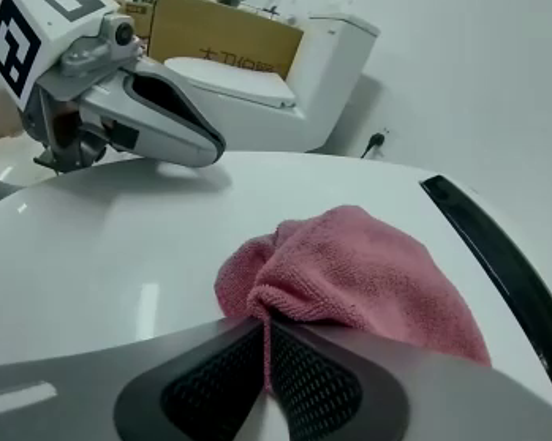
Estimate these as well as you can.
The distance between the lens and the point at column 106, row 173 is 17.6 cm.
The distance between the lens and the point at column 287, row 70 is 95.3 cm.
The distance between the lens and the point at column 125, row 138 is 13.8 cm.
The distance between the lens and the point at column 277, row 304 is 10.8 cm.
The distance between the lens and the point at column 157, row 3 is 66.5 cm.
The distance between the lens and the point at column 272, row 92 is 67.6 cm.
